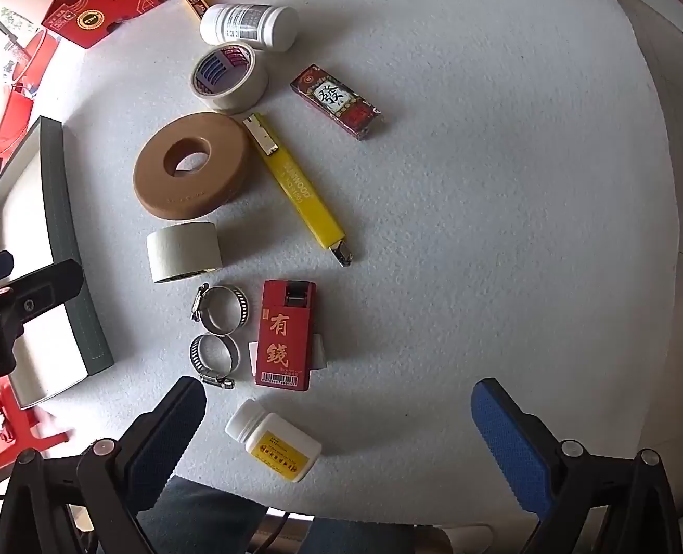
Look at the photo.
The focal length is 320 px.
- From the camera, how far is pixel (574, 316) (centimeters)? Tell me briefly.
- Along the camera's viewing axis, pixel (574, 316) is 18.7 cm out.
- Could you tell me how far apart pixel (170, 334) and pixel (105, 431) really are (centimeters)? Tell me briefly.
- The direct distance between pixel (170, 334) and pixel (105, 431) works out to 16.4 cm.
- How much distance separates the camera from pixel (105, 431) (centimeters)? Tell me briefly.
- From where the picture was taken, pixel (105, 431) is about 24.0 cm away.
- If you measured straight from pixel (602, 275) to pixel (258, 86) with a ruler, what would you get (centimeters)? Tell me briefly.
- Measured in 3D, the distance from pixel (602, 275) to pixel (258, 86) is 28.5 cm.
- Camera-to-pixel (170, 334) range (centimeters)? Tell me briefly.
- From the lens, pixel (170, 334) is about 22.2 cm away.
